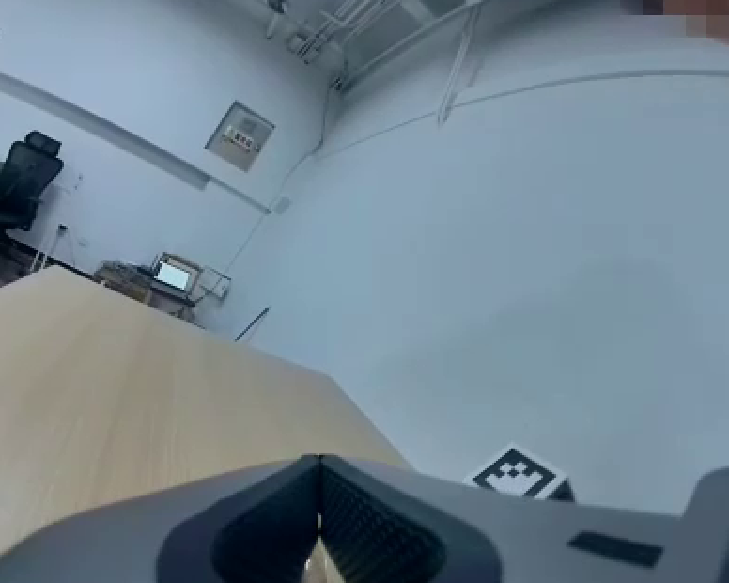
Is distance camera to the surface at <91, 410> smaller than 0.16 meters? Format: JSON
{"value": false}

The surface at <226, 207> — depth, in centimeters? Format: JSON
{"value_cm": 248.2}

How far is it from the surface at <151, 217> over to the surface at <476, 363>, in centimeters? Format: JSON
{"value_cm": 280.2}

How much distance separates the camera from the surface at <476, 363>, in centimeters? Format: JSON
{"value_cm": 71.9}

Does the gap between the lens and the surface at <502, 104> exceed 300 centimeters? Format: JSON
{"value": false}

